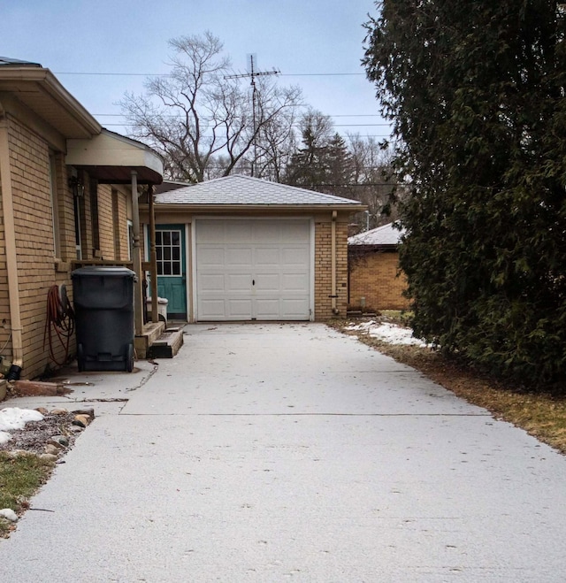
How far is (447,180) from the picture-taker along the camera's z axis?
610 cm

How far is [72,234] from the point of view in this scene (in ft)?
24.7

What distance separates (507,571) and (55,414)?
3.84 m

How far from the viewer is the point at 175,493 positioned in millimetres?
3188

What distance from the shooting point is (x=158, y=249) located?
13.0 m

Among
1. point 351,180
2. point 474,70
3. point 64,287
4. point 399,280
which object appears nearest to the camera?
point 474,70

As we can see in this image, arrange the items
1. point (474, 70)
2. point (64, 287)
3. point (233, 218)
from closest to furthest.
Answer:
point (474, 70) → point (64, 287) → point (233, 218)

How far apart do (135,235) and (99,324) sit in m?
1.74

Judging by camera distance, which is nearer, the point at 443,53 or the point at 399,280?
the point at 443,53

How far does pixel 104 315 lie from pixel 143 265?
273cm

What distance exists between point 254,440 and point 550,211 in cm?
367

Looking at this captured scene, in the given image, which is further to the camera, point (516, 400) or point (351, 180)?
point (351, 180)

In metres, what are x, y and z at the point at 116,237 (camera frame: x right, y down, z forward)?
(-3.47, -1.12, 10.71)

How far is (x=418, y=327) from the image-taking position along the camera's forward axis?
6.93m

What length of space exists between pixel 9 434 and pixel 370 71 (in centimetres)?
597

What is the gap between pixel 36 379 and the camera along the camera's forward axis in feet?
20.0

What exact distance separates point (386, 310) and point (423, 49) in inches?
467

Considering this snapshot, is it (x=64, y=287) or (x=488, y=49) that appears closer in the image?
(x=488, y=49)

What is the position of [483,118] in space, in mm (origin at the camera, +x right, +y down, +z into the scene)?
(2102, -1819, 5395)

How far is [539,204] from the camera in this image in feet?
16.7

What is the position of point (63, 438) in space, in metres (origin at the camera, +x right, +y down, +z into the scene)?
(-1.72, 1.15, 4.02)

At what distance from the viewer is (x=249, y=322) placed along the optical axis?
512 inches

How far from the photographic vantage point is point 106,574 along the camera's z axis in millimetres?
2354
